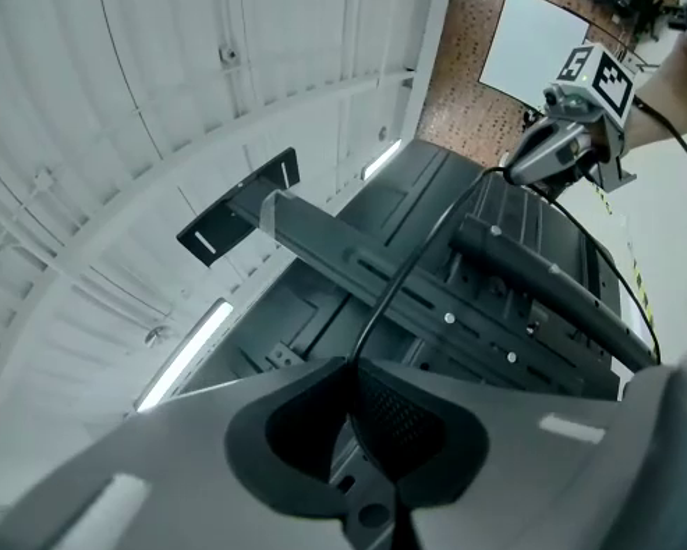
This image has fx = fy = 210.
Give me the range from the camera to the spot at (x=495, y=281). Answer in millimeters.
239mm
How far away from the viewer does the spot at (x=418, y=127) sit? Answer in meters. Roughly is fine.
2.97m
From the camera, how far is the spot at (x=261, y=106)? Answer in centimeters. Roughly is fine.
120cm
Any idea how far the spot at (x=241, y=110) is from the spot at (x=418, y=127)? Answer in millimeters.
3069mm
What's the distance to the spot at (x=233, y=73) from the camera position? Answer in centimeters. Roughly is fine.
87cm
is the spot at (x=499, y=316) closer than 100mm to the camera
no
